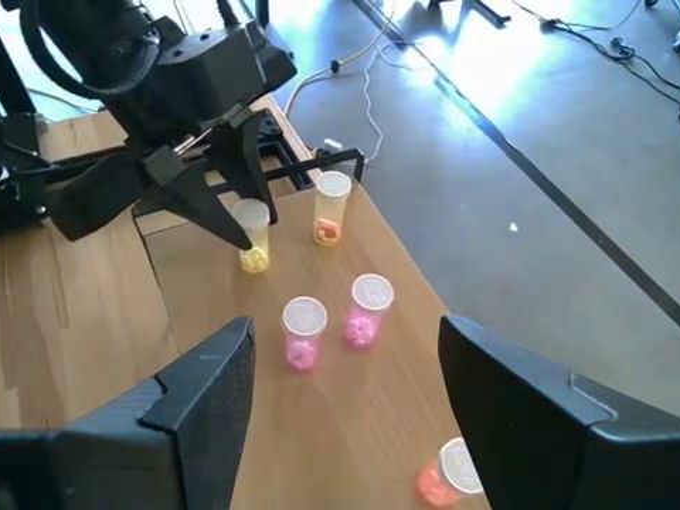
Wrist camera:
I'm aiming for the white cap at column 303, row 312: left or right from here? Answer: Left
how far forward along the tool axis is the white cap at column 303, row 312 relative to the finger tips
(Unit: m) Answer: 0.149 m
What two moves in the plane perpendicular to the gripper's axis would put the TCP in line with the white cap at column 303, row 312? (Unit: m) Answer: Left by 0.015 m; down by 0.073 m
